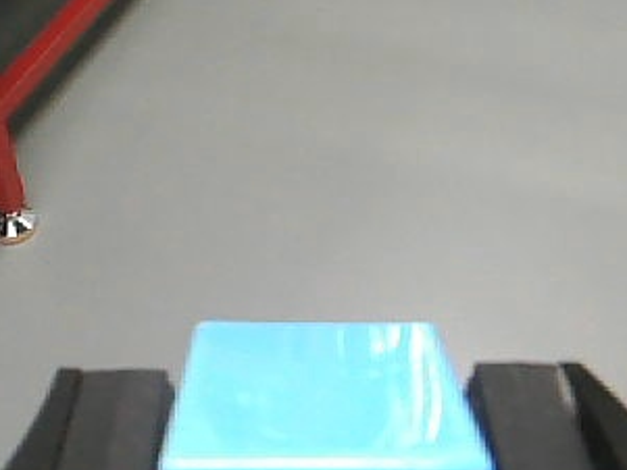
The spot at (396, 437) — depth? Measure in metres.
Roughly 0.10 m.
what is distance between the grey floor seen at (588, 115) and the spot at (276, 416)
Measure in metres.
Roughly 1.91 m.
Measured from the camera, is the spot at (276, 416) farther than the spot at (63, 233)?
No.
The grey floor seen at (588, 115) is how far from the camera? Measure in metres.
Roughly 1.92 m.
For this image, determine the depth of the spot at (469, 15). Measure in metres.
Roughly 2.14 m.
Need the closer of the spot at (165, 238) and the spot at (338, 13) to the camera.
The spot at (165, 238).
Where along the depth axis is the spot at (207, 40), counting from the camera? Measure in metres.
Roughly 2.06 m.
How far is the spot at (469, 15) to the spot at (63, 233)? Measure in metres.
Roughly 0.96 m.
